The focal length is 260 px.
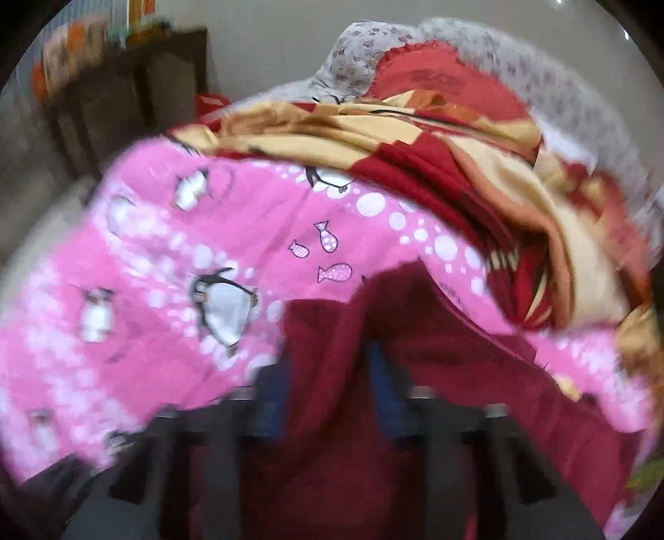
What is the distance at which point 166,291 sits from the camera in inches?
6.14

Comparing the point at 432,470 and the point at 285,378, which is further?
the point at 285,378

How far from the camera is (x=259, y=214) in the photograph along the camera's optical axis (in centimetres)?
16.6

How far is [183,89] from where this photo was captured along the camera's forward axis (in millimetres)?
1061

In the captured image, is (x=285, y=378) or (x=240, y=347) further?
(x=240, y=347)

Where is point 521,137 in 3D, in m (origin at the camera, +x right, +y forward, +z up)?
(0.255, 0.234, 0.191)

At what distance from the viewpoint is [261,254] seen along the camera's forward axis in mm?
154

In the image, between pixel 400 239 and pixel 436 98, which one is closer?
pixel 400 239

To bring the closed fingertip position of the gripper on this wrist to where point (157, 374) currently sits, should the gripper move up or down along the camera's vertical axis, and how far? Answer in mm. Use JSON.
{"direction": "down", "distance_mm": 26}

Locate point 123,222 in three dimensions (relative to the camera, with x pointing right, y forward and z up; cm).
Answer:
(-21.1, 18.9, 5.7)

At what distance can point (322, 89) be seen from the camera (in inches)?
22.95

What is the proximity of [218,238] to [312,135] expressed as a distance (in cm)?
12.2

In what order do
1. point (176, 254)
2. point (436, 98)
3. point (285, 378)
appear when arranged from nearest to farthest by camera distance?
point (285, 378)
point (176, 254)
point (436, 98)

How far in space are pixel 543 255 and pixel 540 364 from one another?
0.079m

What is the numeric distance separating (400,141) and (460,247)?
103 millimetres

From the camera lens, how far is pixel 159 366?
13.3 centimetres

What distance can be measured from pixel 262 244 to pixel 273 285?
1.16 inches

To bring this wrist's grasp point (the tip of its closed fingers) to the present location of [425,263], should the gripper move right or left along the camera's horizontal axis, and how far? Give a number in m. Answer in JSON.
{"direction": "right", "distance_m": 0.060}

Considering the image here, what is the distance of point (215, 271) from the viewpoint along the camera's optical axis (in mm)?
154

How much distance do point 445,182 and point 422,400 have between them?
0.159 metres

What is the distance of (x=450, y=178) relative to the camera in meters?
0.170

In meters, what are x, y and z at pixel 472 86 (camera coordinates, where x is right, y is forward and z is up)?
(0.277, 0.338, 0.380)

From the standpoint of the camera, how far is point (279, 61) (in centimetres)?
84.6

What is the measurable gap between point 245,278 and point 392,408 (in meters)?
0.114

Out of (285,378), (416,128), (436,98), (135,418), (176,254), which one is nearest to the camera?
(285,378)

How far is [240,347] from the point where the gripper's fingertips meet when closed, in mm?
59

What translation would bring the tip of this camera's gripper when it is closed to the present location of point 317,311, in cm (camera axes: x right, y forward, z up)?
(-0.9, 0.0, 2.0)
